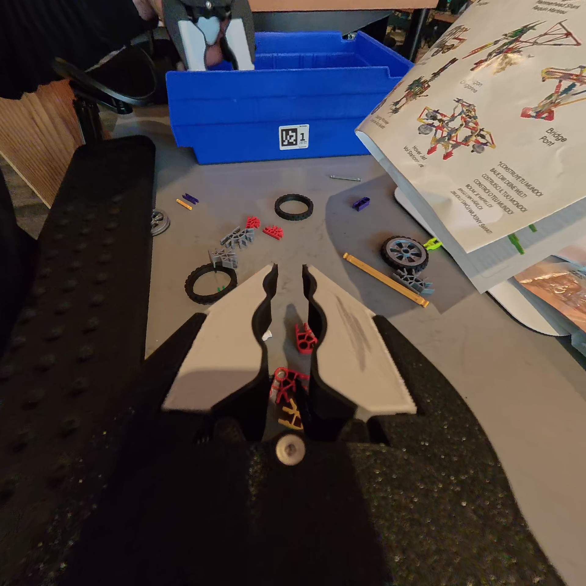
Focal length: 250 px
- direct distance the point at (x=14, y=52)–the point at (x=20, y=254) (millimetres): 276
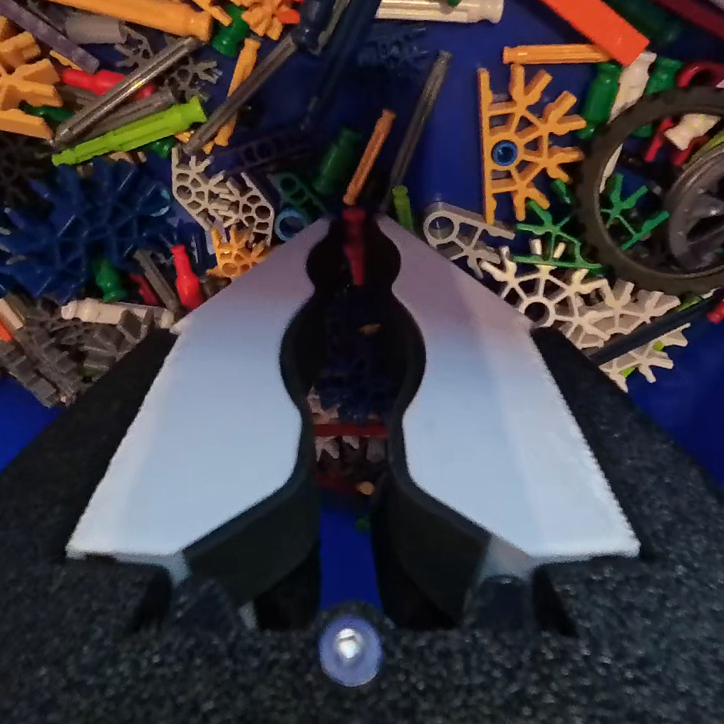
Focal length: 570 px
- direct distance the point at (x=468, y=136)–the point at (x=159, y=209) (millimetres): 78
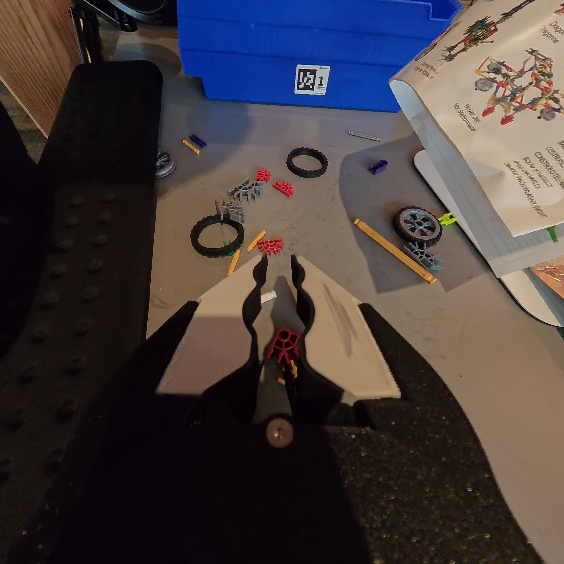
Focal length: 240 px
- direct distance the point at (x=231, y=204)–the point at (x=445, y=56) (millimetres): 176
